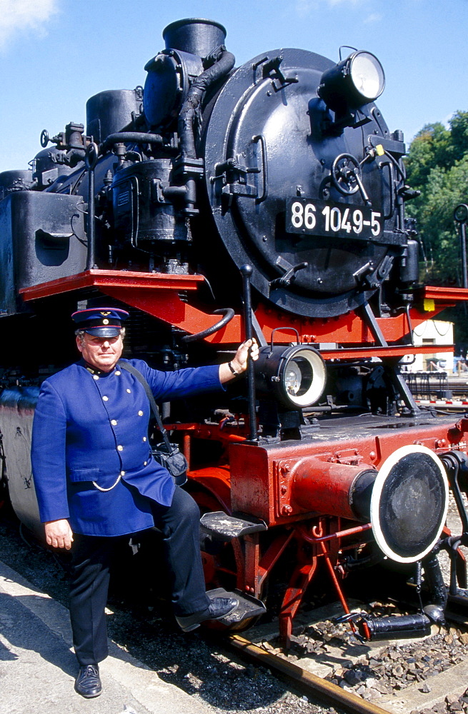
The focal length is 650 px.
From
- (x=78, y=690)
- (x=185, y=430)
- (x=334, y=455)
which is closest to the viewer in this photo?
(x=78, y=690)

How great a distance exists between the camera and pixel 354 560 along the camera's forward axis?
3445mm

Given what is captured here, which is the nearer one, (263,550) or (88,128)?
(263,550)

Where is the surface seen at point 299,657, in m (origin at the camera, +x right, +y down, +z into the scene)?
(0.32, 1.45, 3.13)

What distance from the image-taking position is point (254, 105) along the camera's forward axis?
3701 mm

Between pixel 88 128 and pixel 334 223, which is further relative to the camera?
pixel 88 128

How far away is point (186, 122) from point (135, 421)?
1.81 m

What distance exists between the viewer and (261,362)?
122 inches

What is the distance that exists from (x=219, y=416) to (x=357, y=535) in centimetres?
97

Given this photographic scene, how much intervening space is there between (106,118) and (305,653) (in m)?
4.73

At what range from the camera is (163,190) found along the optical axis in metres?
3.51

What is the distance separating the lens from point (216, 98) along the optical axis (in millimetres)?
3688

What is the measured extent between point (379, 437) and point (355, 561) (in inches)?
27.5

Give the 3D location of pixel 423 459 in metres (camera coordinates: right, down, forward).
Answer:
(0.82, 0.44, 2.81)

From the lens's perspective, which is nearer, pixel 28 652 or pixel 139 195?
pixel 28 652

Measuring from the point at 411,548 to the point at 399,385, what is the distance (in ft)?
5.26

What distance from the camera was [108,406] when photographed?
267 centimetres

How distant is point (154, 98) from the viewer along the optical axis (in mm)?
3908

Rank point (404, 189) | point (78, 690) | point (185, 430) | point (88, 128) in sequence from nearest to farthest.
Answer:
1. point (78, 690)
2. point (185, 430)
3. point (404, 189)
4. point (88, 128)

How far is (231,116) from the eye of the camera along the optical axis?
3.67m

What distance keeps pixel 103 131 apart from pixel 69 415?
13.0 ft

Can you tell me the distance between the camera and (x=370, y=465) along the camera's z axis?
3186 mm

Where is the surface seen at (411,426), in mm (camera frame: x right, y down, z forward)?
(963, 377, 3514)
